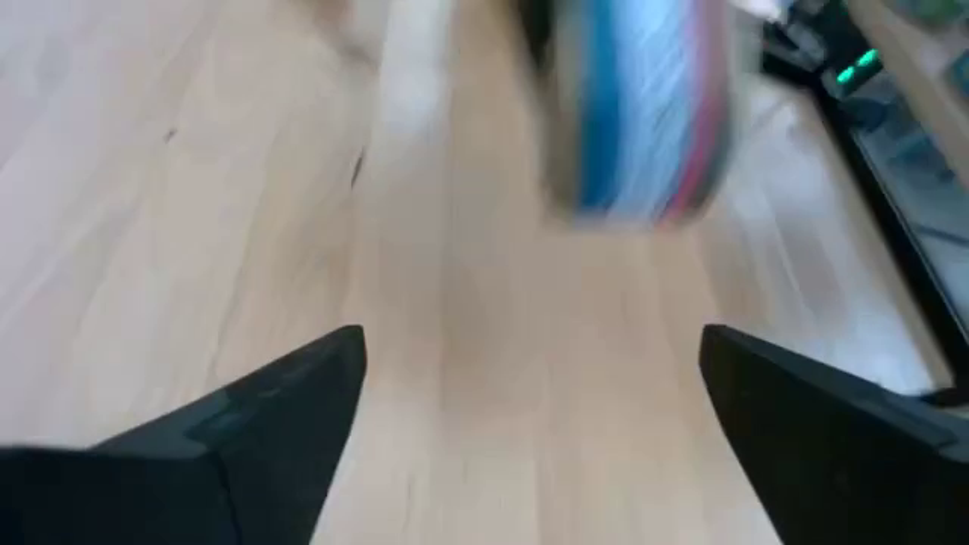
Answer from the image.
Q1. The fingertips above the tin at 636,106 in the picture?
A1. no

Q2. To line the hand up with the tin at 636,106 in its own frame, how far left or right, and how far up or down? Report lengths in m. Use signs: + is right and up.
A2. 0.028, 0.051

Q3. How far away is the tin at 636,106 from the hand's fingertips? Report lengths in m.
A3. 0.069

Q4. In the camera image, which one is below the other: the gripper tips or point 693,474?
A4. point 693,474

